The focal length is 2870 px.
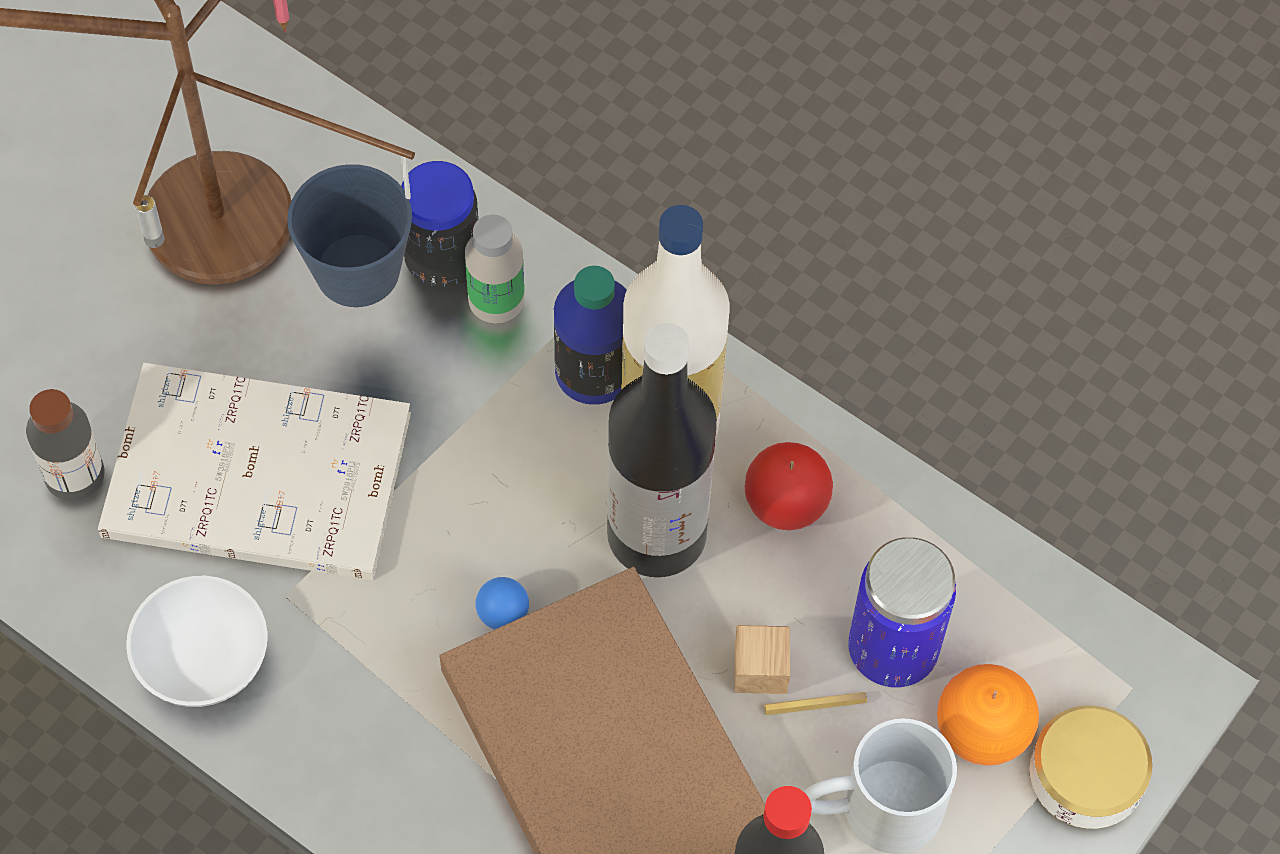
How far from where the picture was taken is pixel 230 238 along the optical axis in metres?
2.272

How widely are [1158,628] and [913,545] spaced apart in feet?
0.780

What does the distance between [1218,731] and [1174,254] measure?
114.7cm

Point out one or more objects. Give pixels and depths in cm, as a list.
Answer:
- jar [440, 222]: 218.3 cm
- cup [351, 232]: 217.9 cm

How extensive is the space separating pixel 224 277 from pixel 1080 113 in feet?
4.307

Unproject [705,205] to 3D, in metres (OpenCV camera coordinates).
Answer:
(0.073, -0.246, 3.187)

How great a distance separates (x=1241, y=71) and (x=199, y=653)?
164.2cm

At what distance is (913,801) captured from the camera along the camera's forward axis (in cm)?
207.8

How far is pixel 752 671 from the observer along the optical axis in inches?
82.07

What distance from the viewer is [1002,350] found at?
10.205 feet

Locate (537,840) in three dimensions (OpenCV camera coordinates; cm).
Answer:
(-7.3, 29.3, 203.1)

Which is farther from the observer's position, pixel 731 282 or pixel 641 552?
pixel 731 282

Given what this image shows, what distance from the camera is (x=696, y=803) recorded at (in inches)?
80.52

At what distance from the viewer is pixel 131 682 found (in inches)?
83.31

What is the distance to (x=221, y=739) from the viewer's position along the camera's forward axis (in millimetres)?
2097

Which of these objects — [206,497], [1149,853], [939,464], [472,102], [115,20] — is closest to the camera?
[115,20]

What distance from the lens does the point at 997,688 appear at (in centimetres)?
205.2

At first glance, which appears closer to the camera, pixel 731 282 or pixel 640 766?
pixel 640 766
